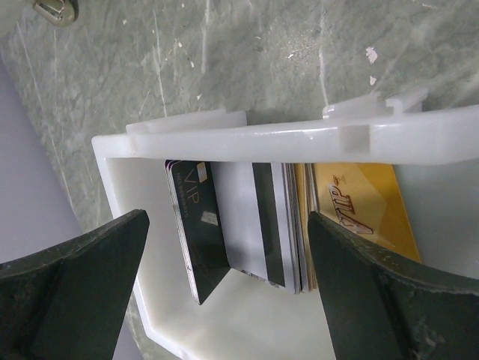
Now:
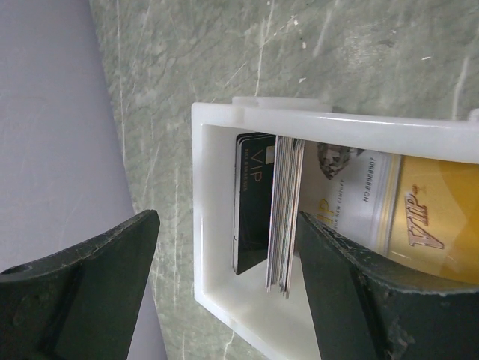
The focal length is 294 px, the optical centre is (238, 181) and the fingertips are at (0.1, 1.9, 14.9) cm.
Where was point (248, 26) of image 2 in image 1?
[142, 56]
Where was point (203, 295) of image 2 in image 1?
[152, 333]
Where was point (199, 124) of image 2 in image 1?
[102, 159]
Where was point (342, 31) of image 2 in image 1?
[219, 45]
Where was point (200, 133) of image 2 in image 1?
[107, 168]
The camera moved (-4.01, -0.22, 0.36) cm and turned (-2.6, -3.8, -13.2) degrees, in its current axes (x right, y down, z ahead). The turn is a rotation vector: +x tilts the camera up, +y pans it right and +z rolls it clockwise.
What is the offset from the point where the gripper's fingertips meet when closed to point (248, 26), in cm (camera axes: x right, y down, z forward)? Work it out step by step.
Same point in image 1: (142, 56)
Lens distortion: small
Corrected for the turn = (142, 56) rotated by (2.6, 3.8, 13.2) degrees = (194, 26)
Disparity in x = 194 - 248 = -54 px
Pixels from centre = 194 - 238 = -44 px
Depth = (focal length * move right - pixels from centre * move ahead) / disparity = (294 * (-4.01) - (-44) * 0.36) / (-54) = (-1178.94 - (-15.84)) / (-54) = -1163.1 / (-54) = 21.5 cm
Right of the camera = (x - centre x) * depth / focal length = (248 - 238) * 21.5 / 294 = 0.7 cm
Down from the camera = (y - centre y) * depth / focal length = (26 - 181) * 21.5 / 294 = -11.3 cm
Offset = (right, down, depth) - fingertips = (0.7, -11.3, 21.5) - (0.1, 1.9, 14.9) = (0.6, -13.2, 6.6) cm
Between the fingers? no
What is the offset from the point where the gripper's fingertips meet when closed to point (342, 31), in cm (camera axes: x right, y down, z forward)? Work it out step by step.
Same point in image 1: (219, 45)
Lens distortion: small
Corrected for the turn = (219, 45) rotated by (2.6, 3.8, 13.2) degrees = (272, 30)
Disparity in x = 272 - 342 = -70 px
Pixels from centre = 272 - 238 = 34 px
Depth = (focal length * move right - pixels from centre * move ahead) / disparity = (294 * (-4.01) - 34 * 0.36) / (-70) = (-1178.94 - 12.24) / (-70) = -1191.18 / (-70) = 17.0 cm
Right of the camera ~ 6.1 cm
Down from the camera ~ -8.8 cm
Offset = (right, down, depth) - fingertips = (6.1, -8.8, 17.0) - (0.1, 1.9, 14.9) = (6.0, -10.7, 2.1) cm
Between the fingers? no
